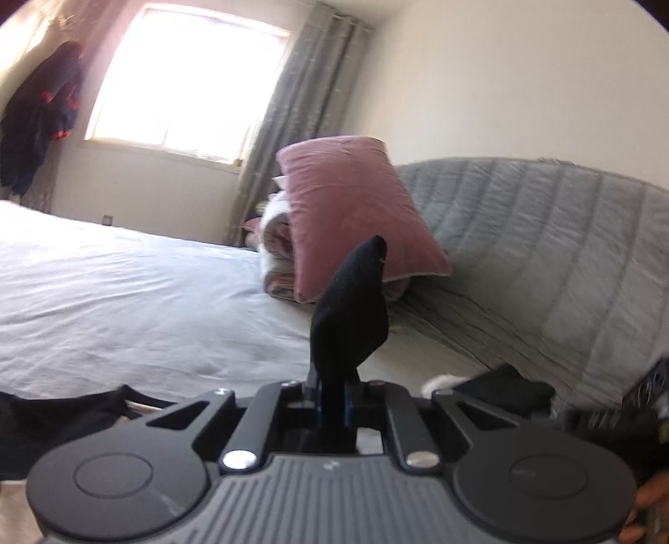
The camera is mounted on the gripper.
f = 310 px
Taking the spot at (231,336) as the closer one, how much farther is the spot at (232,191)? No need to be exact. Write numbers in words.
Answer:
One hundred sixty-eight centimetres
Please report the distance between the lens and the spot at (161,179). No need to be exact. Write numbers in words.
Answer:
Two hundred one centimetres
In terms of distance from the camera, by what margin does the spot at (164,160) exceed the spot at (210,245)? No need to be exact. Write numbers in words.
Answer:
Sixty-three centimetres
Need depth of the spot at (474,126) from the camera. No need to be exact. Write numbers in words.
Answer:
One hundred eight centimetres
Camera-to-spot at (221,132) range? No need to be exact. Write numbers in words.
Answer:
Two hundred nineteen centimetres
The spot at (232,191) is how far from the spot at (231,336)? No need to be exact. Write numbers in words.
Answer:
One hundred ninety-eight centimetres
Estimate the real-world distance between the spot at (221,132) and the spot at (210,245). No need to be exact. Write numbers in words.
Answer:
One hundred forty-two centimetres
